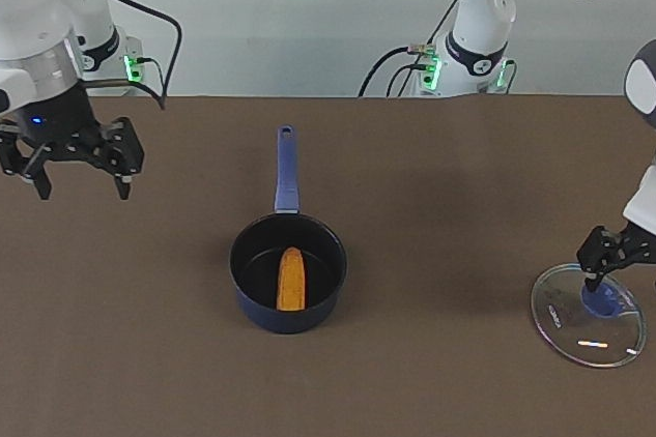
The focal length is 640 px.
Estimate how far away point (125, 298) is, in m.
0.980
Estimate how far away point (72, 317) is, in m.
0.960
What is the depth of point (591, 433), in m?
0.865
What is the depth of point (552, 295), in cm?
98.3
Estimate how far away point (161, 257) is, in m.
1.023
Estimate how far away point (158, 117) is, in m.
1.209
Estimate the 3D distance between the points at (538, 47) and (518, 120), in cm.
89.8
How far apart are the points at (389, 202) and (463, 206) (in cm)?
12.8
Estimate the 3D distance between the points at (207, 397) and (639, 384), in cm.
61.4
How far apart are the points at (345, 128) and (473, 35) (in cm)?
32.9
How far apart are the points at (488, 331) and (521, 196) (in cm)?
27.5
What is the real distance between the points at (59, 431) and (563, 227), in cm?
84.5
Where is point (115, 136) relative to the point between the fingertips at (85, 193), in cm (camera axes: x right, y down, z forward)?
5.5, -5.5, -8.6
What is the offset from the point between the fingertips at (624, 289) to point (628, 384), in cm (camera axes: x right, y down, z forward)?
4.8, 14.5, 7.6
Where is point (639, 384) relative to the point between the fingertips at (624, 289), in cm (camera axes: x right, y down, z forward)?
6.5, 14.5, 7.6
